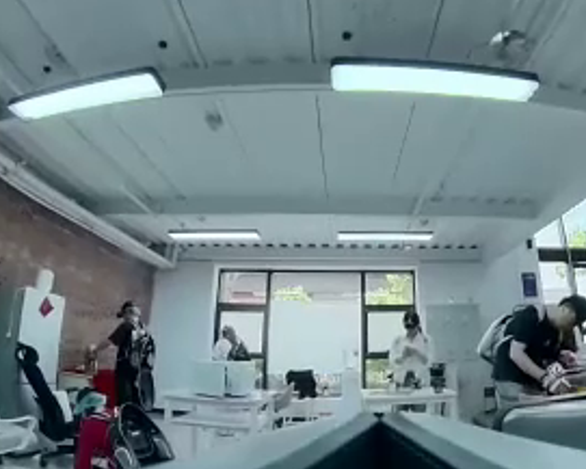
Please report the distance between the lens and pixel (122, 124). I need it in metres. 2.78
Compare the depth of pixel (554, 260) and pixel (217, 374). Which is farther? pixel (554, 260)
Which is closer: pixel (448, 98), pixel (305, 186)? pixel (448, 98)
How much distance separates the camera from pixel (143, 215) (metres)? 4.15
How far does pixel (143, 215) sit from pixel (448, 98) (metres)? 3.70
distance camera pixel (277, 59)
I need it in metres. 2.02
